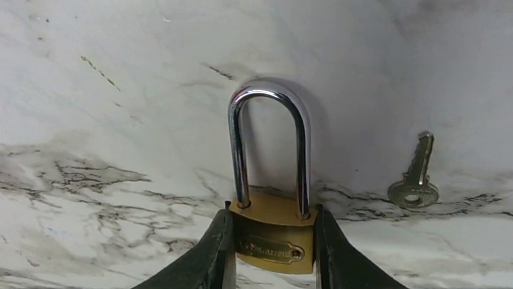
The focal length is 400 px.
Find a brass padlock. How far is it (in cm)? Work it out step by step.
Pixel: (273, 227)
Endpoints: (235, 176), (309, 175)
Size in the image = sqrt((309 - 235)**2 + (176 - 175)**2) = 74 px
True size ~ 2.5 cm
Distance = focal length * true size / size in the image = 400 * 2.5 / 74 = 13.5 cm
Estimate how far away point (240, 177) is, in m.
0.130
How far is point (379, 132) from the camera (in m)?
0.112
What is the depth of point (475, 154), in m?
0.112
